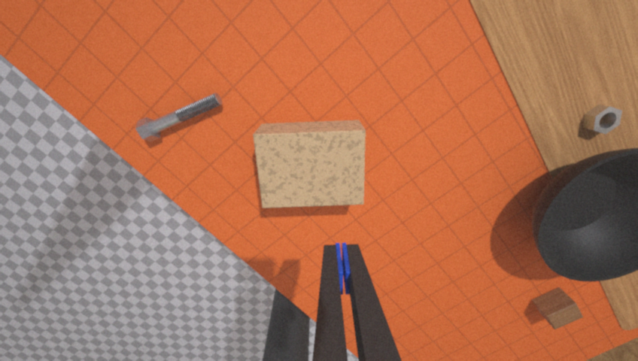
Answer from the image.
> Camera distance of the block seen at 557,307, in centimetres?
Somewhere near 29 centimetres.
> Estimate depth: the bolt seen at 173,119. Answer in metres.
Maybe 0.22 metres.
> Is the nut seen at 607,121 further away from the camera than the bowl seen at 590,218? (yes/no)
no
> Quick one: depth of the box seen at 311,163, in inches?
Its depth is about 8 inches.
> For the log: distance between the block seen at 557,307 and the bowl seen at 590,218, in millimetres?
I get 96 millimetres.
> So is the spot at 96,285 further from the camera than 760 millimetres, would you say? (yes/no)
yes
